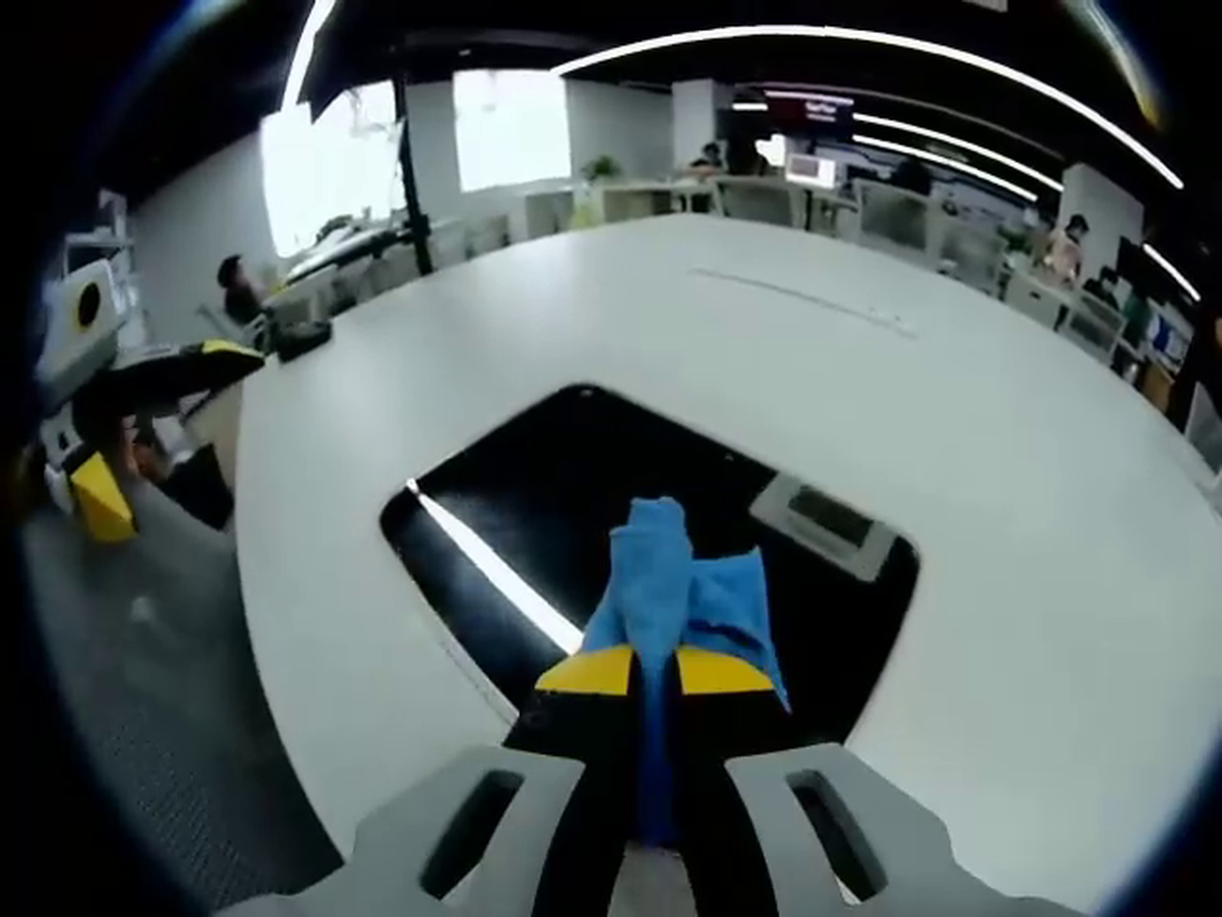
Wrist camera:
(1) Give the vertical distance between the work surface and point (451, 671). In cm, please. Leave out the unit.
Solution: 0.0
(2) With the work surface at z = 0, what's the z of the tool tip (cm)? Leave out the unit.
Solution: 1.5
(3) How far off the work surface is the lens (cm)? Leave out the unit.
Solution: 14.3
